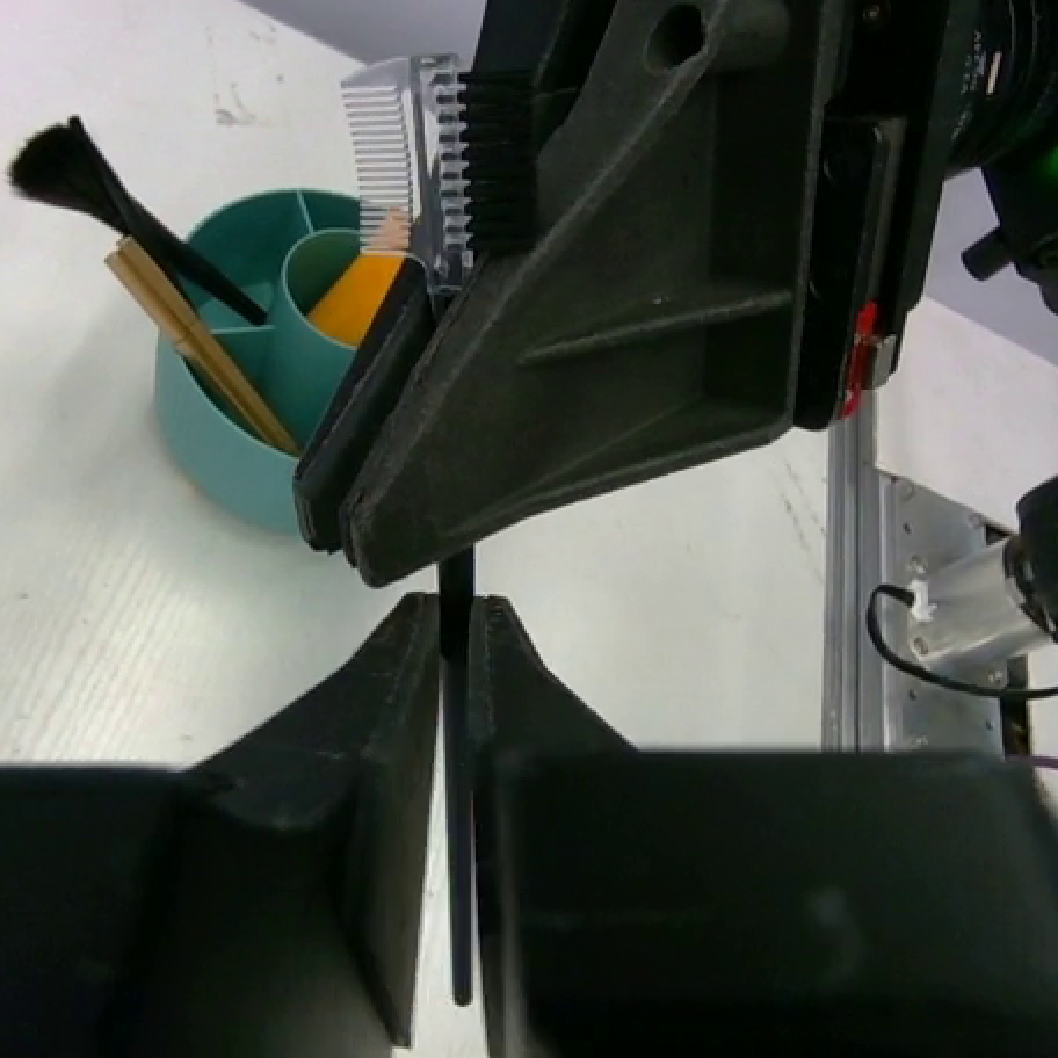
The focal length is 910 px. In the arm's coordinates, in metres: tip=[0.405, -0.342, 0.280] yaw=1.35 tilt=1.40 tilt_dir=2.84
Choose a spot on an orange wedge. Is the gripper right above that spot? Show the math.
Orange wedge: pixel (356, 295)
Where the gripper would land: (227, 849)
Gap right in the image ≈ 0.012 m
Gap up in the image ≈ 0.212 m
Image right, in the arm's axes = (cos(yaw), sin(yaw)) = (cos(1.35), sin(1.35)) = (0.219, 0.976)
Image up, in the arm's axes = (-sin(yaw), cos(yaw)) = (-0.976, 0.219)
Move = gap right × image right + gap up × image up = 0.012 × (0.219, 0.976) + 0.212 × (-0.976, 0.219) = (-0.204, 0.058) m
New position = tip + move = (0.405, -0.342) + (-0.204, 0.058) = (0.201, -0.284) m
Distance to move = √((-0.204)² + 0.058²) = 0.212 m
Lined up (within 0.02 m)? 0.212 ≥ 0.02, so no
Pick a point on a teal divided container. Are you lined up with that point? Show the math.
Teal divided container: pixel (240, 444)
Where the gripper would land: (227, 849)
Gap right in the image ≈ -0.025 m
Gap up in the image ≈ 0.139 m
Image right, in the arm's axes = (cos(yaw), sin(yaw)) = (cos(1.35), sin(1.35)) = (0.219, 0.976)
Image up, in the arm's axes = (-sin(yaw), cos(yaw)) = (-0.976, 0.219)
Move = gap right × image right + gap up × image up = -0.025 × (0.219, 0.976) + 0.139 × (-0.976, 0.219) = (-0.141, 0.006) m
New position = tip + move = (0.405, -0.342) + (-0.141, 0.006) = (0.264, -0.336) m
Distance to move = √((-0.141)² + 0.006²) = 0.141 m
Lined up (within 0.02 m)? 0.141 ≥ 0.02, so no
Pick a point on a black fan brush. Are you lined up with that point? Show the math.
Black fan brush: pixel (54, 161)
Where the gripper would land: (227, 849)
Gap right in the image ≈ -0.101 m
Gap up in the image ≈ 0.185 m
Image right, in the arm's axes = (cos(yaw), sin(yaw)) = (cos(1.35), sin(1.35)) = (0.219, 0.976)
Image up, in the arm's axes = (-sin(yaw), cos(yaw)) = (-0.976, 0.219)
Move = gap right × image right + gap up × image up = -0.101 × (0.219, 0.976) + 0.185 × (-0.976, 0.219) = (-0.203, -0.058) m
New position = tip + move = (0.405, -0.342) + (-0.203, -0.058) = (0.202, -0.400) m
Distance to move = √((-0.203)² + (-0.058)²) = 0.211 m
Lined up (within 0.02 m)? 0.211 ≥ 0.02, so no
